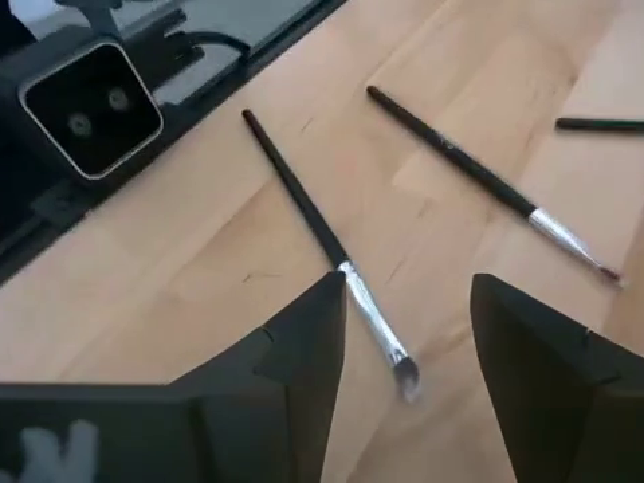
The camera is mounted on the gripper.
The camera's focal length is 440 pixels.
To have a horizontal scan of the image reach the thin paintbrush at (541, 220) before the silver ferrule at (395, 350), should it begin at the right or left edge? right
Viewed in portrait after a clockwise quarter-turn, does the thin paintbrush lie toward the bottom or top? bottom
